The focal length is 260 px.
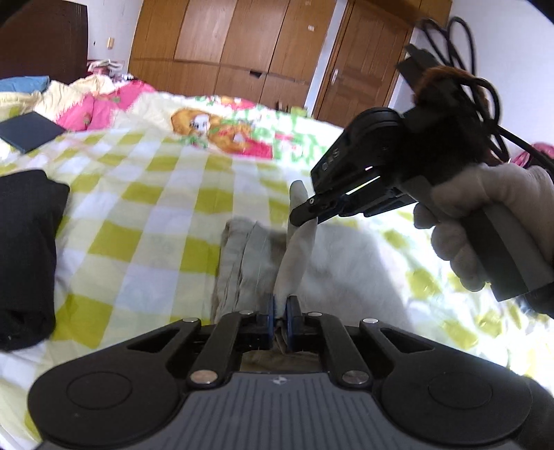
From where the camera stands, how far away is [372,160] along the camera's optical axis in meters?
0.161

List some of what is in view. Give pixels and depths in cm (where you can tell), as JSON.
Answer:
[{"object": "folded black garment", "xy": [24, 256]}, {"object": "cartoon quilt", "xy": [221, 128], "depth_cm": 69.0}, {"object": "checked bed sheet", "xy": [145, 215], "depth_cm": 29.8}]

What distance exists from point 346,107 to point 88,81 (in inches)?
108.10

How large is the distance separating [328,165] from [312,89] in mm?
2922

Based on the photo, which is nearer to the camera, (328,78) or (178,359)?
(178,359)

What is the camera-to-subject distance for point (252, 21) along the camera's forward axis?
1.608 m

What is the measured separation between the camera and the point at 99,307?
182mm

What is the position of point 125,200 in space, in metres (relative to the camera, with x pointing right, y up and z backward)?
(-0.209, 0.050, -0.305)

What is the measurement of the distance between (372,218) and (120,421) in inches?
20.03

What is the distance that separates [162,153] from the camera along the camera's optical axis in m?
0.448

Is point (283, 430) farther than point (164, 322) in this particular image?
No

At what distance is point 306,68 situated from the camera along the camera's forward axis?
1.960 meters

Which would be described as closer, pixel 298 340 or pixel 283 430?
pixel 283 430

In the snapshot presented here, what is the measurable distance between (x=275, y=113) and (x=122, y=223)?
95.2 cm

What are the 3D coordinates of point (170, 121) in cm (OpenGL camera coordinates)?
(-33.8, 36.3, -69.9)

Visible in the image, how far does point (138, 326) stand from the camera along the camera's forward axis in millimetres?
183

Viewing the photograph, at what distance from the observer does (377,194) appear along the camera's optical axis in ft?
0.681

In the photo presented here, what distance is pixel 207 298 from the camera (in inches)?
9.12
